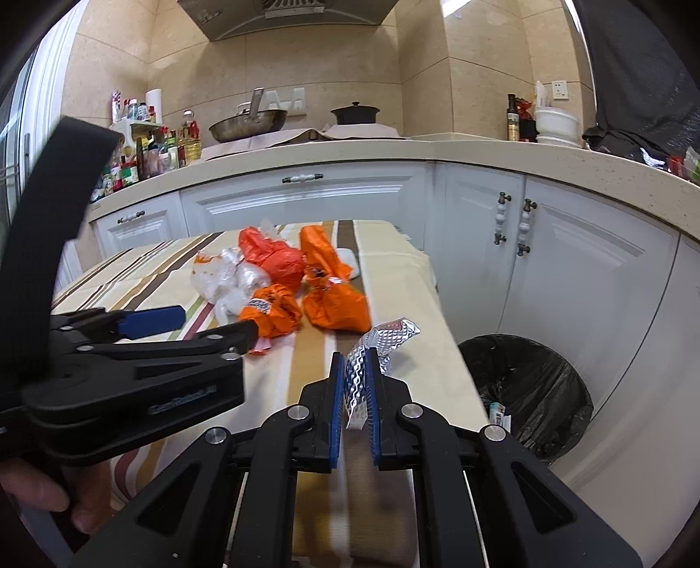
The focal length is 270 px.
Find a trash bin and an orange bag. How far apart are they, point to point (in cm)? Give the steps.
Trash bin: pixel (545, 397), depth ≈ 35.3 cm
Orange bag: pixel (273, 308), depth ≈ 18.6 cm
Gap in the image plane ≈ 42.6 cm
Depth gap = 35.3 - 18.6 = 16.7 cm
Distance = √(gap in the image plane² + depth gap²) = √(42.6² + 16.7²) = 45.8 cm
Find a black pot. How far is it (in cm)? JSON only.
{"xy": [348, 115], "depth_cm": 86.3}
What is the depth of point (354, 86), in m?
1.029
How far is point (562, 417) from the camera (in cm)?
30.2
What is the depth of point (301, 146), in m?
0.653
